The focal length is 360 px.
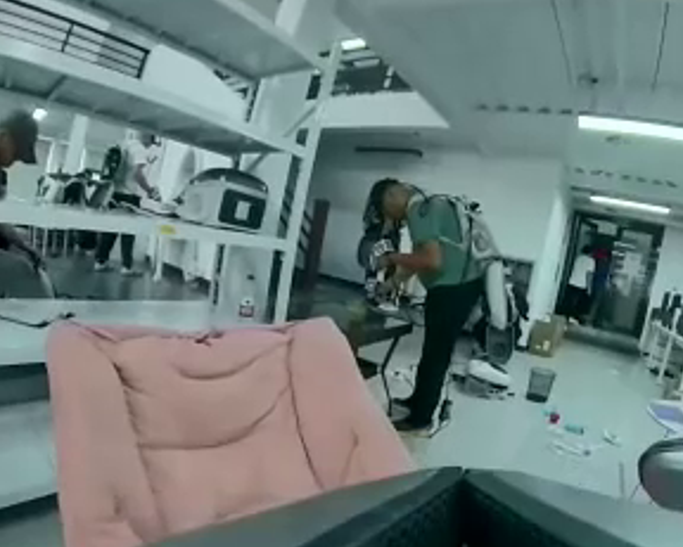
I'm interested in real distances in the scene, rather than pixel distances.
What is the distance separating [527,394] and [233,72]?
3.236m

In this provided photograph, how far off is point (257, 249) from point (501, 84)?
287.8cm

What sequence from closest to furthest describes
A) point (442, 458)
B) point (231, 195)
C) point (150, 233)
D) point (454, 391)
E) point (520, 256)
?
point (150, 233), point (231, 195), point (442, 458), point (454, 391), point (520, 256)

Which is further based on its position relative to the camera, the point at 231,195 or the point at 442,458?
the point at 442,458

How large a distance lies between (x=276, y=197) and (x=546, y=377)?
8.595 ft

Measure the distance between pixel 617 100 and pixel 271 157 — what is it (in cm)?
298.9

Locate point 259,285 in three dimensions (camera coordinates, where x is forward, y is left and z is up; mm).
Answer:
(1768, 388, -54)

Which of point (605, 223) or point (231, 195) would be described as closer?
point (231, 195)

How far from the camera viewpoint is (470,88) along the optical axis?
3.394 metres

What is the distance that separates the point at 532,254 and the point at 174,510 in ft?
15.198

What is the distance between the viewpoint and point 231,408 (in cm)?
73.9

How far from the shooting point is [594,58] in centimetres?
209.4

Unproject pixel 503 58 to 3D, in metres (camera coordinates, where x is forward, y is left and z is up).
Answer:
(2.623, -1.268, 1.906)

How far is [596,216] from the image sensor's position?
4.175 meters

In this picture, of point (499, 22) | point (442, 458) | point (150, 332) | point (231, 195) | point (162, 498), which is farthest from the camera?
point (499, 22)

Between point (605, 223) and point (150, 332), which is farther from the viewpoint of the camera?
point (605, 223)

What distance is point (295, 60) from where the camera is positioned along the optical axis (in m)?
1.591

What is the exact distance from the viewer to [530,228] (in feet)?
13.964

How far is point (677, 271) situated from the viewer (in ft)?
11.745

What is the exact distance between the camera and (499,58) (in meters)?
2.667

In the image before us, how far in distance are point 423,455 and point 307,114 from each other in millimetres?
1898

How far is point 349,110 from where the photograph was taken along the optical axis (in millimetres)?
4950

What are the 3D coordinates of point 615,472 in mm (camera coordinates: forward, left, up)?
(1580, -1611, -1268)
